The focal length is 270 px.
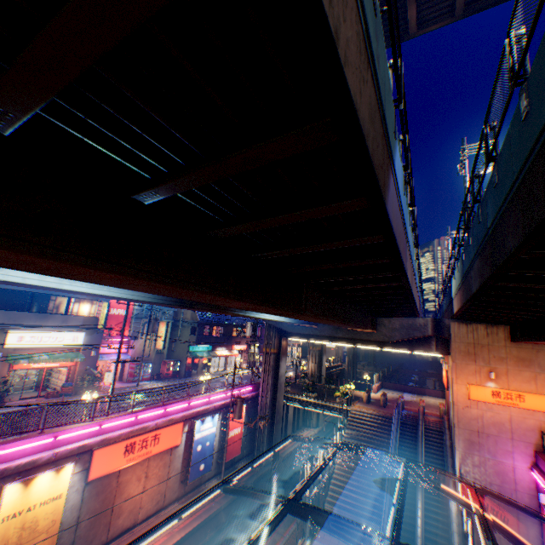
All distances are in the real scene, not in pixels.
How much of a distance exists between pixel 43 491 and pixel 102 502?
4346mm

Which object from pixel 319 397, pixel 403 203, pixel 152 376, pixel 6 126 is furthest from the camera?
pixel 152 376

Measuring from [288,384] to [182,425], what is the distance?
14493 mm

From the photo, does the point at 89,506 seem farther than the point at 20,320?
No

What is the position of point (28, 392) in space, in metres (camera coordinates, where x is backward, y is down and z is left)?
(-23.39, 10.27, 20.94)

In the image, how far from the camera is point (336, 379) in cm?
5359

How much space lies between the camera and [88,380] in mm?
24906

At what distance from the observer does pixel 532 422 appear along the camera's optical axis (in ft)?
58.7

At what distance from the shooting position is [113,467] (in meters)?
16.2

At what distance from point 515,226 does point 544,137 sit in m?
2.01

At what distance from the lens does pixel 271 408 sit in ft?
92.4

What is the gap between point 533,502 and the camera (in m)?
17.1

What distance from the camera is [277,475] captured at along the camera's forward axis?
27.2 meters

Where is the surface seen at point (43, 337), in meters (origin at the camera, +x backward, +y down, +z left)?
(-22.45, 5.37, 18.84)

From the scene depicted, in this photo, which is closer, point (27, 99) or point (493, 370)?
point (27, 99)

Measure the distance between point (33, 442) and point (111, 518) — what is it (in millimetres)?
7257

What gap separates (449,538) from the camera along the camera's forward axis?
683 inches

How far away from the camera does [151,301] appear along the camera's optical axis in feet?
35.1

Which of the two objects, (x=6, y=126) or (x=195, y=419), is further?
(x=195, y=419)

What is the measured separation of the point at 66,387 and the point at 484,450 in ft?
107

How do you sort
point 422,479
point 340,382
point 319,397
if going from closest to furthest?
1. point 422,479
2. point 319,397
3. point 340,382

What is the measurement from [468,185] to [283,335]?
22.9 m

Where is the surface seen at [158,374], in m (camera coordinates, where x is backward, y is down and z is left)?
(-33.22, 12.41, 13.86)
